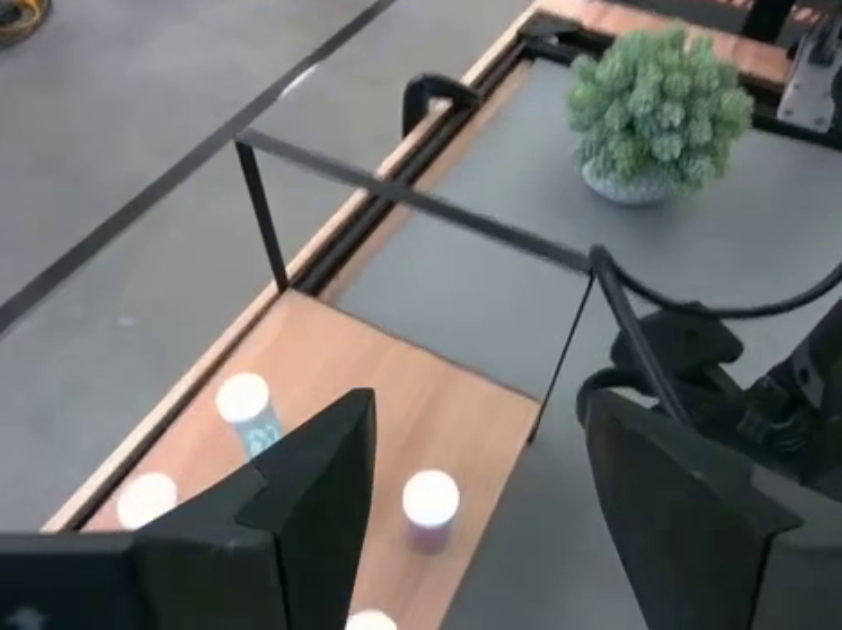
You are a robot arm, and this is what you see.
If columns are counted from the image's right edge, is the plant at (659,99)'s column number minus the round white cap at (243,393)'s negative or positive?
negative

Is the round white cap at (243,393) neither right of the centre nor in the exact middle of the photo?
yes

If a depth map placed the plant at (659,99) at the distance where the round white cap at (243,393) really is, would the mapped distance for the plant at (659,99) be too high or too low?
too low

